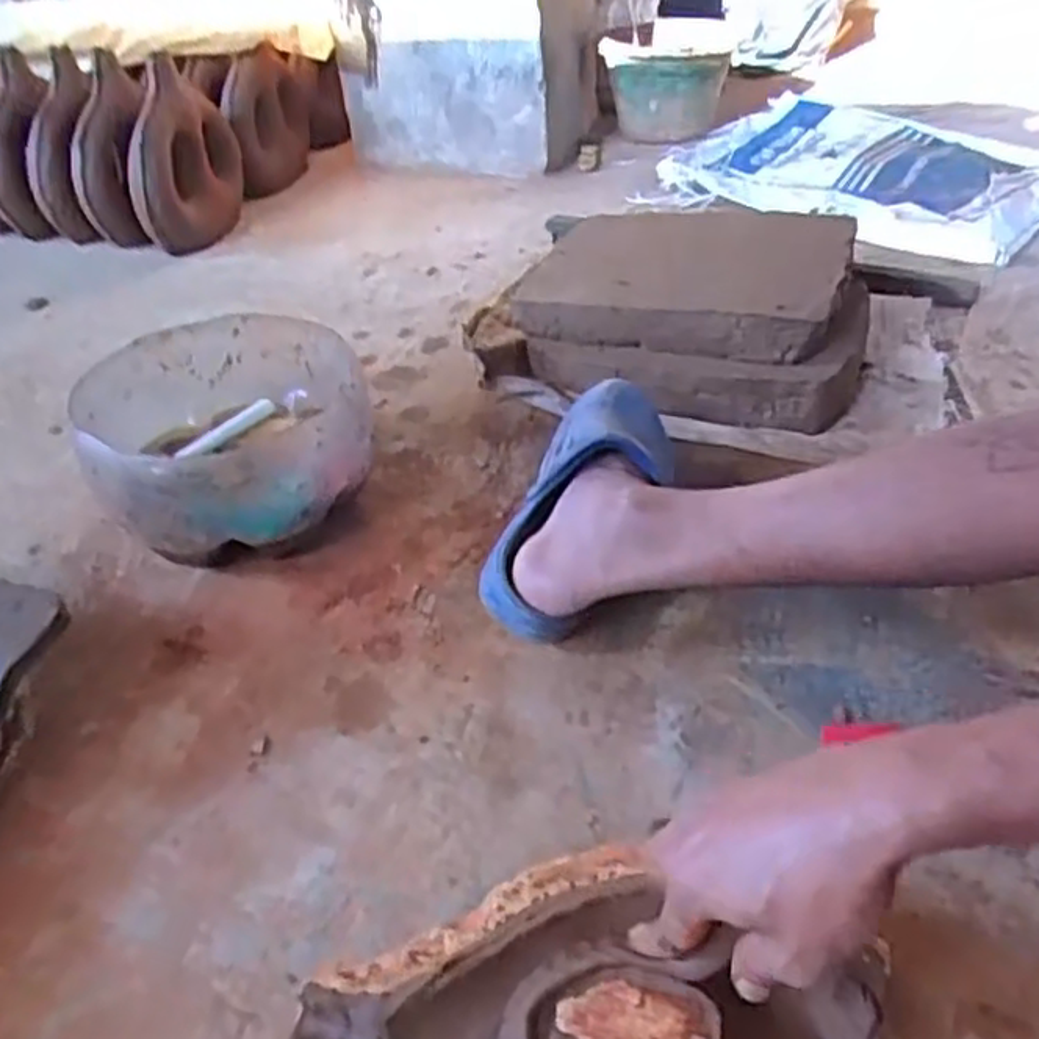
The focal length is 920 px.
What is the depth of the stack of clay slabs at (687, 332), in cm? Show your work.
Opposite edges: (508, 292), (867, 328)
Real span ≈ 37.1 cm
Apparent span = √((867 − 508)² + (328 − 292)²) = 361 px
Distance from the camera = focal length × real span ÷ apparent span = 920 × 37.1 ÷ 361 = 94.5 cm
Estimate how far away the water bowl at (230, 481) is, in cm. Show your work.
Opposite edges: (72, 439), (373, 439)
Real span ≈ 26.6 cm
Apparent span = 373 − 72 = 301 px
Distance from the camera = focal length × real span ÷ apparent span = 920 × 26.6 ÷ 301 = 81.3 cm
